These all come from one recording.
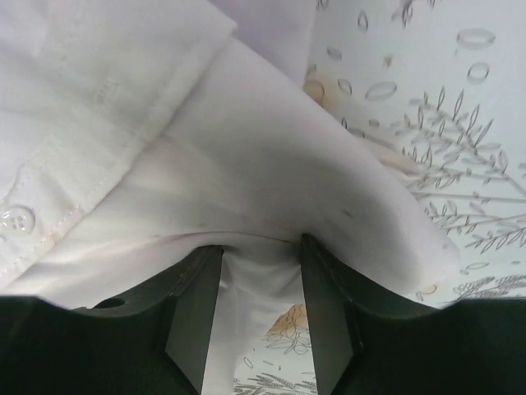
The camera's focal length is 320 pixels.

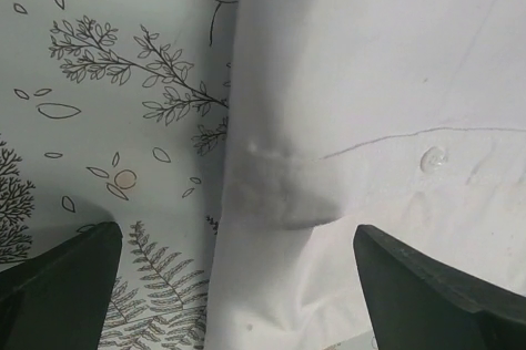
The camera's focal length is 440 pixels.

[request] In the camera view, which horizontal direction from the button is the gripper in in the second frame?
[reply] left
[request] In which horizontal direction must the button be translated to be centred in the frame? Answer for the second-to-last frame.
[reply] right
